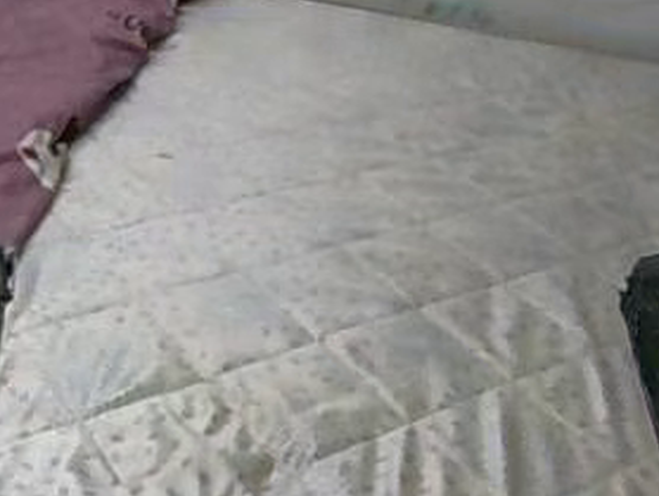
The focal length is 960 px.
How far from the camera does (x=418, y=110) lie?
1.069 m

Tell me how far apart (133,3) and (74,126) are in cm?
27.2

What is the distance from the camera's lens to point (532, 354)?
0.735 m

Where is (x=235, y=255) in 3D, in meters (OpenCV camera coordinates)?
(-0.076, 0.005, 0.780)

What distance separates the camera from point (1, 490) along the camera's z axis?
543 mm

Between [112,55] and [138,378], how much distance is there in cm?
47.1

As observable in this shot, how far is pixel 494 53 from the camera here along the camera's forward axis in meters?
1.251

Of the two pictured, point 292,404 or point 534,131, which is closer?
point 292,404

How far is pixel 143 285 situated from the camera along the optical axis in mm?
723

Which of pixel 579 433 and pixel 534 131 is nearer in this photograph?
pixel 579 433

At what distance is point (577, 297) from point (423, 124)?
0.307 meters

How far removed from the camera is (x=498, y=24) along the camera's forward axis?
1327 mm

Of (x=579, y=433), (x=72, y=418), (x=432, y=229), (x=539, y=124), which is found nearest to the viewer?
(x=72, y=418)

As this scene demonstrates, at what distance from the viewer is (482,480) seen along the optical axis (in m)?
0.619

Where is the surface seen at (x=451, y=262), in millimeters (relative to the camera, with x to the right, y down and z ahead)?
(102, 11, 822)

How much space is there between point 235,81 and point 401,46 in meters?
0.265

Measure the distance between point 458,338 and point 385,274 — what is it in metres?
0.089

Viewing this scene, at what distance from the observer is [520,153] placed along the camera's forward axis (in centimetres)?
101.7

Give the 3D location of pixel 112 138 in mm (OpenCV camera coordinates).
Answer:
(-207, -105, 904)

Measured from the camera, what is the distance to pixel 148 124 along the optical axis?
0.942 metres

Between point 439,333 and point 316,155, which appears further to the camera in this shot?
point 316,155

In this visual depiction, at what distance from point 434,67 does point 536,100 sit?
13.0cm

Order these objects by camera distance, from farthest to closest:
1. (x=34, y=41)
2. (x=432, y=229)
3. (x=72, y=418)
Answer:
1. (x=34, y=41)
2. (x=432, y=229)
3. (x=72, y=418)
